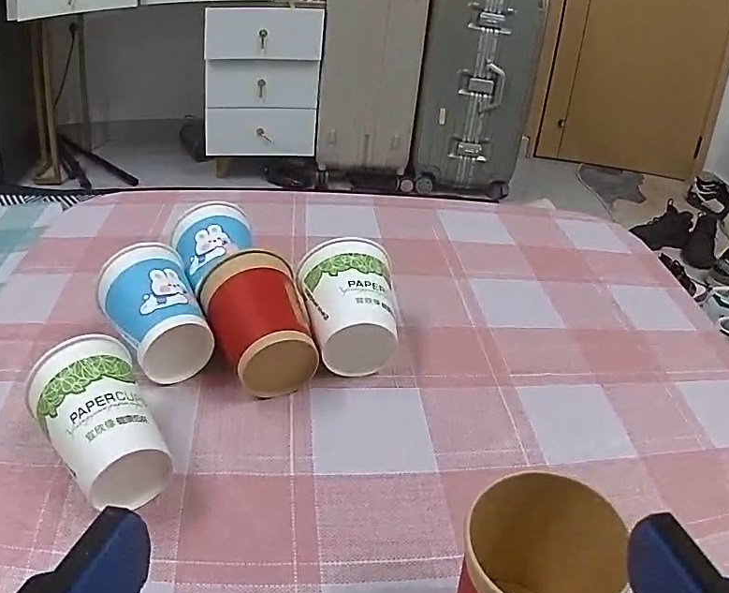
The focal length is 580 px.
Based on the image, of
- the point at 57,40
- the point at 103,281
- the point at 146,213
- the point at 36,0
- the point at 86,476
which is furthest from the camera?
the point at 57,40

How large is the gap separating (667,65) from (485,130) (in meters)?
1.41

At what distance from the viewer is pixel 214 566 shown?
0.949ft

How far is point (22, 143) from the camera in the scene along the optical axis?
198.5 cm

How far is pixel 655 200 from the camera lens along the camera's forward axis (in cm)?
263.8

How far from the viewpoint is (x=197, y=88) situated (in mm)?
2289

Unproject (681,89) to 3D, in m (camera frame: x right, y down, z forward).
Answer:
(1.677, -1.152, 2.628)

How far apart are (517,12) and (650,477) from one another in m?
1.82

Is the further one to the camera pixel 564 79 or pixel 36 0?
pixel 564 79

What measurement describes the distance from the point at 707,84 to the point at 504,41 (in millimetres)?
1616

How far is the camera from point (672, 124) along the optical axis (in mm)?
2748

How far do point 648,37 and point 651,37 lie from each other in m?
0.03

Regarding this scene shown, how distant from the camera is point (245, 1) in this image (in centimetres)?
176.2

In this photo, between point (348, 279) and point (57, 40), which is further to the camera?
point (57, 40)

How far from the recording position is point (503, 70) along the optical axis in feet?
6.20

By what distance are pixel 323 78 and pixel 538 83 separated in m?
1.22

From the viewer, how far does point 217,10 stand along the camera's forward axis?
68.33 inches

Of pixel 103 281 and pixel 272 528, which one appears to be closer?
pixel 272 528

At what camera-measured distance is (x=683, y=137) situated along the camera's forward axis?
279.4cm

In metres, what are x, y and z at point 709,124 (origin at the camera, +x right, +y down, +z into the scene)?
(1.926, -1.021, 2.745)

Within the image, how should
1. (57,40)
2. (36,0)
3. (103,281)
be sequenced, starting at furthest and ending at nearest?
(57,40) > (36,0) > (103,281)

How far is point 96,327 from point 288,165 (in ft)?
5.71

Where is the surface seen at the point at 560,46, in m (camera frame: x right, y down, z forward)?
(0.912, -1.211, 2.466)
